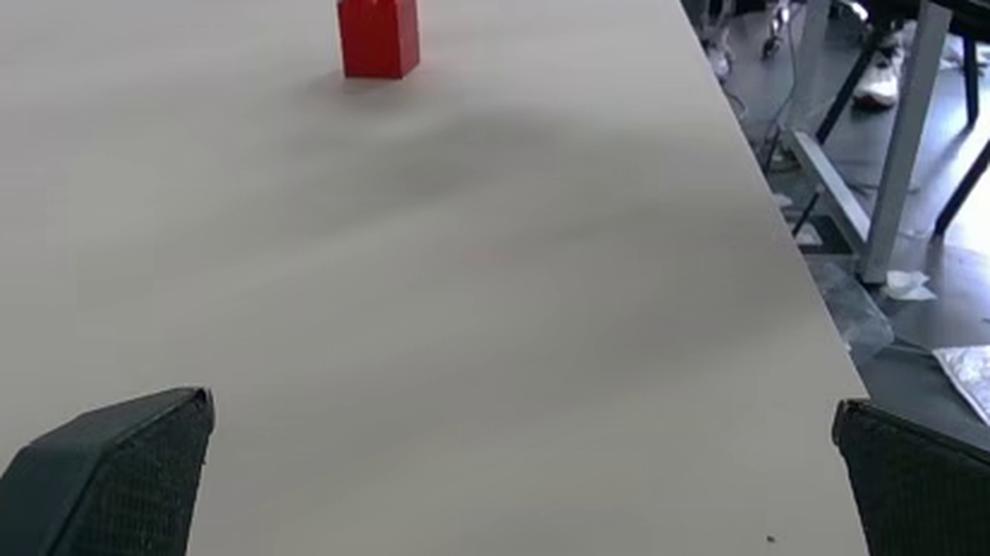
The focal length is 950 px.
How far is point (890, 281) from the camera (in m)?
1.435
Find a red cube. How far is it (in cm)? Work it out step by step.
Position in the image: (382, 29)
Edges: (338, 33), (417, 28)
Apparent size = sqrt((417 - 338)^2 + (33 - 28)^2) = 79 px
Real size: about 3.9 cm
Depth = focal length * real size / apparent size = 950 * 3.9 / 79 = 46.9 cm
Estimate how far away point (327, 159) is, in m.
0.391
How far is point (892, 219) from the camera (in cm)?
139.7
